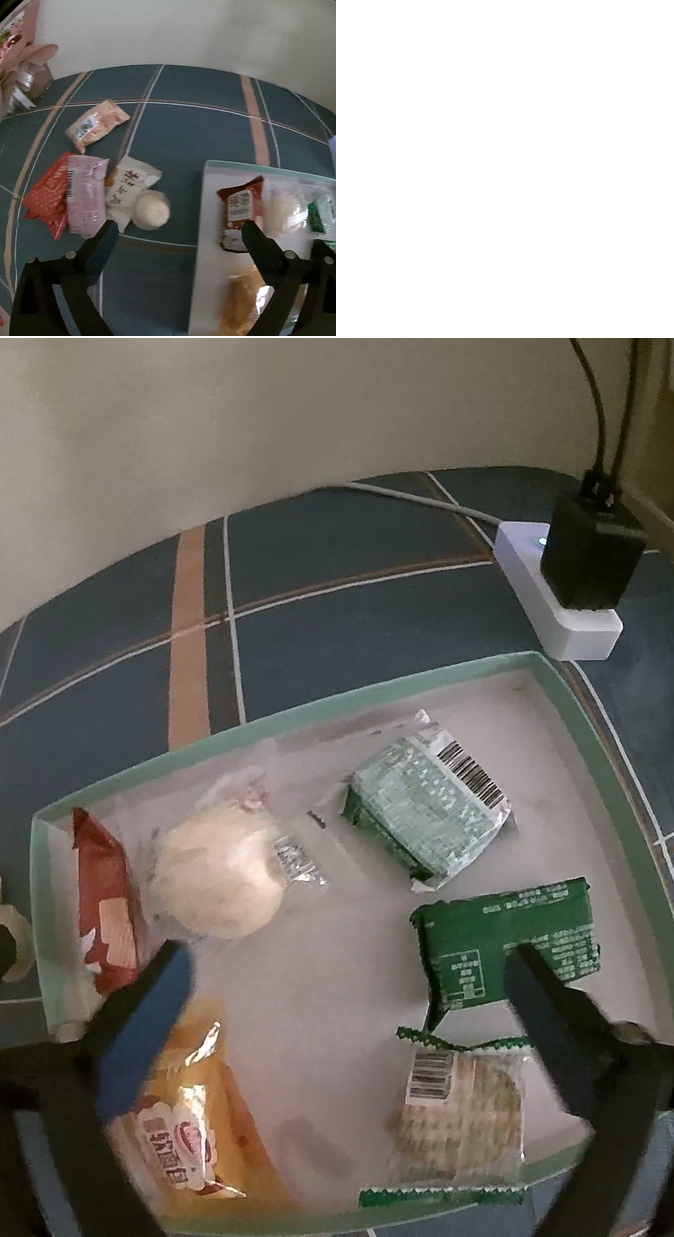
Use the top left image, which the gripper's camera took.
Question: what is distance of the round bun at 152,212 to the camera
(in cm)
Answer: 15

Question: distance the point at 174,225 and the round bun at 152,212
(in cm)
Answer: 5

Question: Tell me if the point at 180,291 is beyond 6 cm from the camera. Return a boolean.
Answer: true

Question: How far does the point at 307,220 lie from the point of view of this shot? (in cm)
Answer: 16

